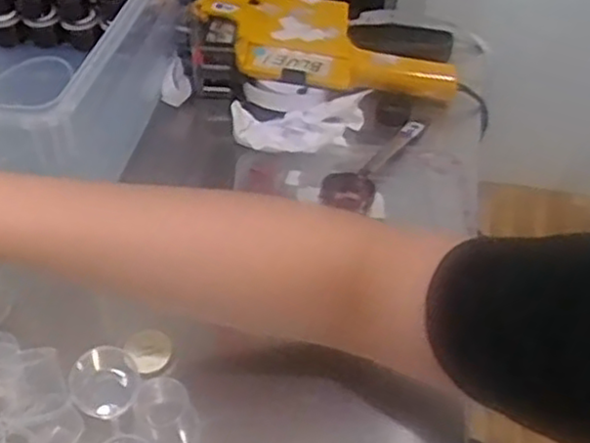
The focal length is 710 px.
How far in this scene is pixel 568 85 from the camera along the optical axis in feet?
4.799

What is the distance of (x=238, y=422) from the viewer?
0.415 meters

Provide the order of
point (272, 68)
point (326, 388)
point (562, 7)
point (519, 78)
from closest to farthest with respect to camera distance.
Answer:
point (326, 388) → point (272, 68) → point (562, 7) → point (519, 78)

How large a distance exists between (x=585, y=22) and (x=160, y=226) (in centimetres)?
121.0

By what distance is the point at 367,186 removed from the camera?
1.716ft

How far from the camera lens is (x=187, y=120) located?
0.606m

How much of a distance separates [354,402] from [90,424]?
0.501 feet

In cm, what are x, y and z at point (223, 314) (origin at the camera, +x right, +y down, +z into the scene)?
(-4.0, 5.0, 38.4)

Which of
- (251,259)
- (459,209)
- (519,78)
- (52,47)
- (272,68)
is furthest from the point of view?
(519,78)

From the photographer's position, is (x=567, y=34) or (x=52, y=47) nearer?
(x=52, y=47)

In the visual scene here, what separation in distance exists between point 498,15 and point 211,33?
86.1 centimetres

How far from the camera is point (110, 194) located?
0.360 meters

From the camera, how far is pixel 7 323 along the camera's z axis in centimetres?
45.3

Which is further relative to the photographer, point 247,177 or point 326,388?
point 247,177

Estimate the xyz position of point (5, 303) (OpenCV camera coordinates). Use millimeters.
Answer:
(-193, 55, 456)

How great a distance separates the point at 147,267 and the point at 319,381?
0.441 feet

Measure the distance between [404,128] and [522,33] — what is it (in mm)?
851

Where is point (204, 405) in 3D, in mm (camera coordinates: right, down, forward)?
(-54, 108, 415)

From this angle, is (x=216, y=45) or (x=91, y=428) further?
(x=216, y=45)

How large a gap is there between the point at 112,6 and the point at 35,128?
0.278 metres

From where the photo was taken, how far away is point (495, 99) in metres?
1.497

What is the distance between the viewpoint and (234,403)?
422 millimetres

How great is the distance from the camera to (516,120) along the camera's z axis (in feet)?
5.113
